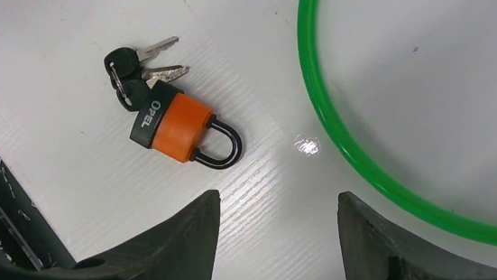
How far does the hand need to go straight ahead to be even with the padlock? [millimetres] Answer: 85 millimetres
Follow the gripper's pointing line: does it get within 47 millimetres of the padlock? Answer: no
